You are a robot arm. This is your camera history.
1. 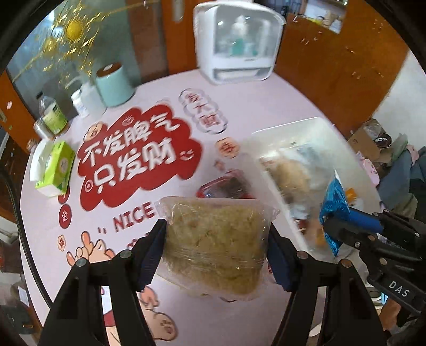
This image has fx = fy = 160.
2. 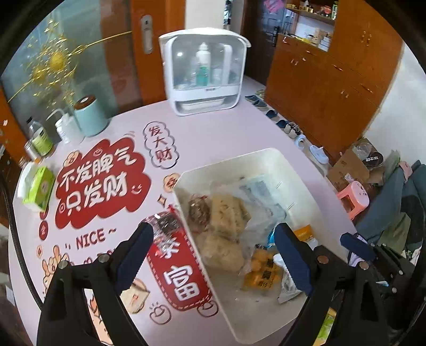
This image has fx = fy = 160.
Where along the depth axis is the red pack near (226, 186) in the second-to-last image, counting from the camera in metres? 0.323 m
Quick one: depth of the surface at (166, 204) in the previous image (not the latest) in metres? 0.107 m
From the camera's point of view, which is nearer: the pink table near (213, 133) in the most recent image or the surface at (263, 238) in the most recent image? the surface at (263, 238) in the most recent image
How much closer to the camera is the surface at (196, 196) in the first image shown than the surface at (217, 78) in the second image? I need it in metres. 0.149 m
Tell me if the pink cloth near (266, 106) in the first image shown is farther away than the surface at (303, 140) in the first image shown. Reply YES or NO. YES
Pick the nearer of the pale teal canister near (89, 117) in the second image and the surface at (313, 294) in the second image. the surface at (313, 294) in the second image
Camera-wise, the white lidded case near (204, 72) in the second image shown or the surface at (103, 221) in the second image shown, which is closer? the surface at (103, 221) in the second image shown
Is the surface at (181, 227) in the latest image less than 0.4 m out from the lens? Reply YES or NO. YES
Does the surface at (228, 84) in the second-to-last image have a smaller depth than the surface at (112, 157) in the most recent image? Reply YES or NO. NO
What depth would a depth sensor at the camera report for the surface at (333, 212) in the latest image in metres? 0.358 m
